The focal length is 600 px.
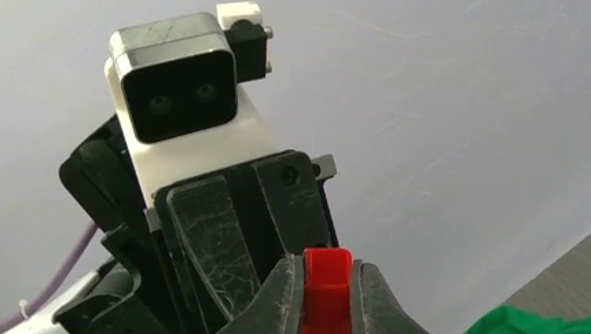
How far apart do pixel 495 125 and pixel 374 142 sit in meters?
0.153

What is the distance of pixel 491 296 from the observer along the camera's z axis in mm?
762

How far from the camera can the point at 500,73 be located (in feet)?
2.333

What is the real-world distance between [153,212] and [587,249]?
59.5 centimetres

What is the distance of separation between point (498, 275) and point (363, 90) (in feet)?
0.992

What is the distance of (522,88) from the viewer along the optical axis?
0.717 meters

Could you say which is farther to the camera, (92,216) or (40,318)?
(40,318)

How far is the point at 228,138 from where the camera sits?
245mm

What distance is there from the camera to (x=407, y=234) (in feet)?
2.419

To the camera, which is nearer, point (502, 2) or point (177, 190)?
point (177, 190)

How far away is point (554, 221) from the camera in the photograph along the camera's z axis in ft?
2.464

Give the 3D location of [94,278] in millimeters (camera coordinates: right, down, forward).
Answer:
(-118, 66, 357)

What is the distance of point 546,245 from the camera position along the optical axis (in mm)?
755

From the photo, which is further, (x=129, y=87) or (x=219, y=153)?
(x=219, y=153)

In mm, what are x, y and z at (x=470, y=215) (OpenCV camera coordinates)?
(223, 61, 740)

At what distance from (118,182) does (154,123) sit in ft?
0.281

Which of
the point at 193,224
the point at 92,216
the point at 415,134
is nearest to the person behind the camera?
the point at 193,224

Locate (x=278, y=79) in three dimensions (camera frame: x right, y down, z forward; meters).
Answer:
(-0.018, -0.100, 0.692)

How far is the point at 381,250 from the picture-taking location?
0.738m

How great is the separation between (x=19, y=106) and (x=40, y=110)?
2.2cm

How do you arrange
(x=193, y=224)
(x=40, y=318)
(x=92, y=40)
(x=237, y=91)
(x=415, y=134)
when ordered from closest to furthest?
1. (x=193, y=224)
2. (x=237, y=91)
3. (x=40, y=318)
4. (x=92, y=40)
5. (x=415, y=134)

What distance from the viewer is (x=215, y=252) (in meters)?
0.214

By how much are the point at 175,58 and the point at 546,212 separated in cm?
65.3
